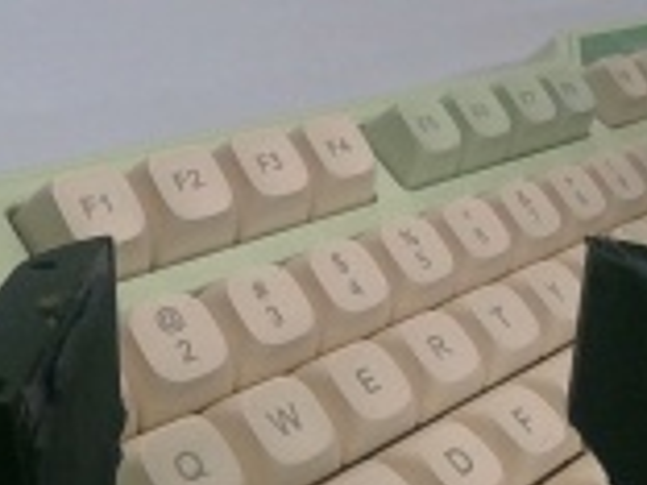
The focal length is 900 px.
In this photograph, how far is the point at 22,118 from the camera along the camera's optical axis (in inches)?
8.41

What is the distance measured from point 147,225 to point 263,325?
0.03 m

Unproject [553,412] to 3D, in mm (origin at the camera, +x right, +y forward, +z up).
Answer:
(41, 165, -31)

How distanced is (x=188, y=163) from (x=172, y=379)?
4.5 cm

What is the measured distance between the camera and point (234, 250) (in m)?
0.16

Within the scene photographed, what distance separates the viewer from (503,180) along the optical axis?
0.703ft

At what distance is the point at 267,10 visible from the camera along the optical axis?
293 mm

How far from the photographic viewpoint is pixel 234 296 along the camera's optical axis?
147mm

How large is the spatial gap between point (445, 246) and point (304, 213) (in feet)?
0.09

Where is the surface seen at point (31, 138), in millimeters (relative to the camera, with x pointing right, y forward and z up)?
(-69, 210, 24)

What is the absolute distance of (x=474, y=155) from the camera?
211mm

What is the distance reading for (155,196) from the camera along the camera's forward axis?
154mm

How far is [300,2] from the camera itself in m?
0.31

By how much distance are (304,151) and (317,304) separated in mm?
37

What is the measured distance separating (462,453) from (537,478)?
17 millimetres

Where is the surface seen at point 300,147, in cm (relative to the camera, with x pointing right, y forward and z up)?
(-0.5, 18.1, 1.9)

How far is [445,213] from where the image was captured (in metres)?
0.18

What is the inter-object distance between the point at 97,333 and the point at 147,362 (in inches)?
1.55
